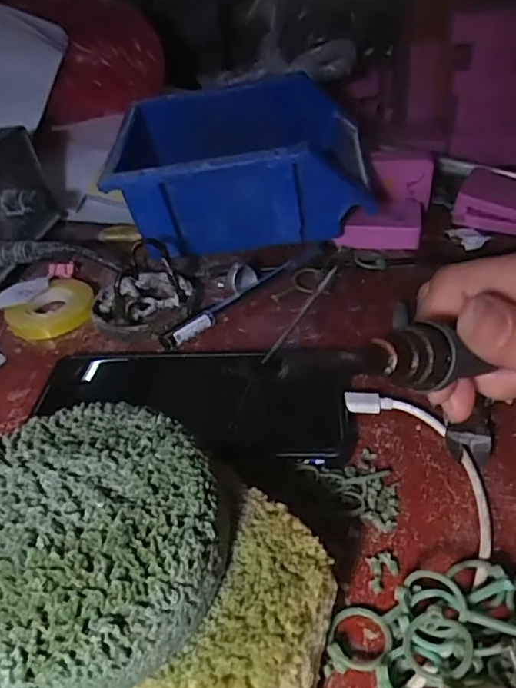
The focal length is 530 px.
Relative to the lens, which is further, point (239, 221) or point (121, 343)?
point (239, 221)

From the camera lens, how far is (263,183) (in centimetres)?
34.1

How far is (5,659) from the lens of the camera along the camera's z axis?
13.6cm

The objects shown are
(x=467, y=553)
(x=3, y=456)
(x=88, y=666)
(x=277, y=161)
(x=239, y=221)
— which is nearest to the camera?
(x=88, y=666)

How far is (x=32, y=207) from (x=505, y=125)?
1.408 ft

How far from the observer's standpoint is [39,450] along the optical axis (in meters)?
0.19

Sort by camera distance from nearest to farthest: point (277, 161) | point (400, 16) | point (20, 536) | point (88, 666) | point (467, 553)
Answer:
point (88, 666) < point (20, 536) < point (467, 553) < point (277, 161) < point (400, 16)

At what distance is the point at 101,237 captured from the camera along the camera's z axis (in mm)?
439

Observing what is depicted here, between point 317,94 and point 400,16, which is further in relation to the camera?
point 400,16

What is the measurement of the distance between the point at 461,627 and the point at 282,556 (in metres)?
0.07

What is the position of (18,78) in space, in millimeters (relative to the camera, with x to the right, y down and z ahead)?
(-197, -218, 435)

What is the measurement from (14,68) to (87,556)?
422 millimetres

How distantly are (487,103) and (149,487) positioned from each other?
1.467ft

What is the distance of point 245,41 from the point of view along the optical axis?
0.55 meters

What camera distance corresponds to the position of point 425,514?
0.752ft

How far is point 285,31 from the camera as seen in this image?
0.51 meters

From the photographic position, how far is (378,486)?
238 mm

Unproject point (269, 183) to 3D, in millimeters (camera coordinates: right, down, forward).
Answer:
(7, -103, 340)

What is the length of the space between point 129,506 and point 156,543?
1.7 centimetres

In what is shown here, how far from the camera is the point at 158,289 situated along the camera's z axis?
0.38 meters

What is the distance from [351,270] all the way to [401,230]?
0.05 meters

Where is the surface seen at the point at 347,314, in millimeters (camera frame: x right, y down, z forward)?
(57, -19, 342)
